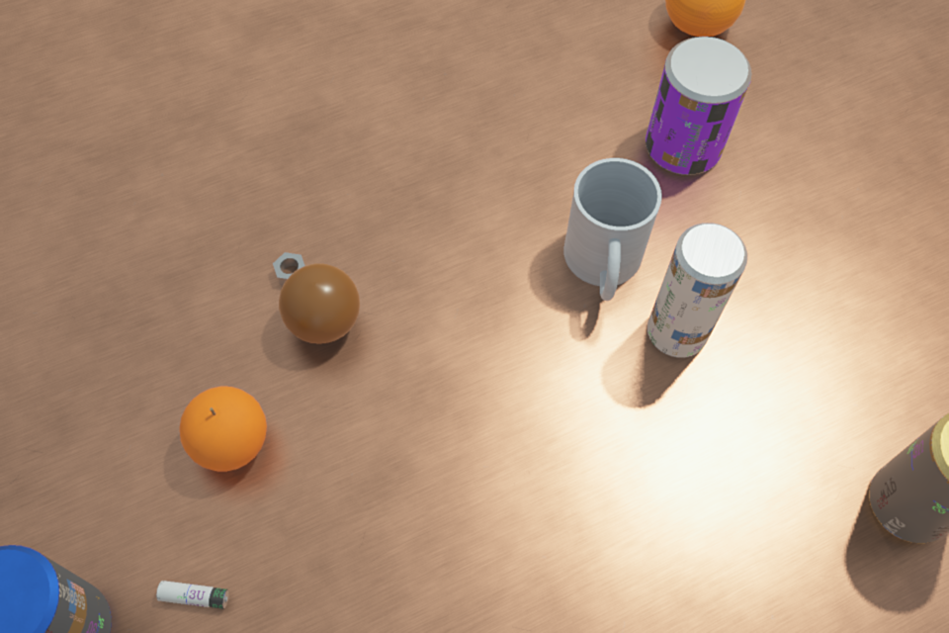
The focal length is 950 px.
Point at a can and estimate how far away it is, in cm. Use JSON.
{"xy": [696, 288], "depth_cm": 70.0}
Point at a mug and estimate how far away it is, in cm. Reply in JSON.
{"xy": [612, 205], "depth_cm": 84.3}
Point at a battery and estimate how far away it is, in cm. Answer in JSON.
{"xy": [193, 594], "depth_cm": 69.6}
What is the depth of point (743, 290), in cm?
83.6
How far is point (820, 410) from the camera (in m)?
0.784
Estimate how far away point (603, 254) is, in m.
0.791
